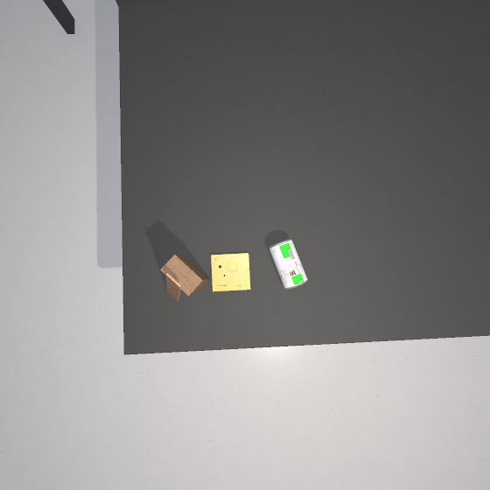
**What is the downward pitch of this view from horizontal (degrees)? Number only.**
85

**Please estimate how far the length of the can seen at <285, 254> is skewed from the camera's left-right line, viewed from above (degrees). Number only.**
69

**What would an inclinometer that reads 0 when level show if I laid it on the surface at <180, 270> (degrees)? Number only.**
0

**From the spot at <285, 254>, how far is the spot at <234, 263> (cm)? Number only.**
15

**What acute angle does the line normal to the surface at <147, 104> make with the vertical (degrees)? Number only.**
0

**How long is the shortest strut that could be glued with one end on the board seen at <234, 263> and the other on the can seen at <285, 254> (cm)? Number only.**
6

